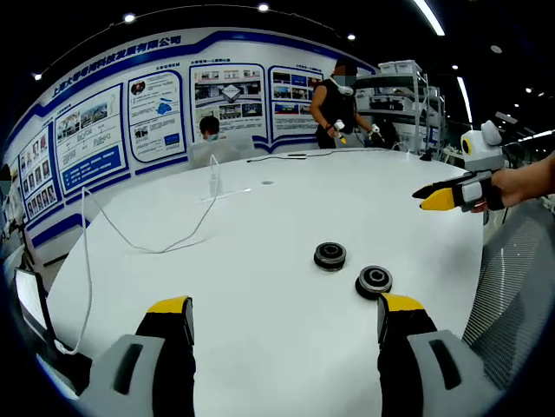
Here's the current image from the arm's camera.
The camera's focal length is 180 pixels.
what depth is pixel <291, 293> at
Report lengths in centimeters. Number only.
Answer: 20.0
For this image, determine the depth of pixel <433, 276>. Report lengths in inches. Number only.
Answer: 7.1
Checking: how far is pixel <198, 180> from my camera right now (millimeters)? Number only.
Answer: 715
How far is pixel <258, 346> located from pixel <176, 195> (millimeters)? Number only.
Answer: 566
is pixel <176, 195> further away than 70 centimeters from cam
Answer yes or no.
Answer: no
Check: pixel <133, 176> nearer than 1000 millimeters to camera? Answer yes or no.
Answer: no
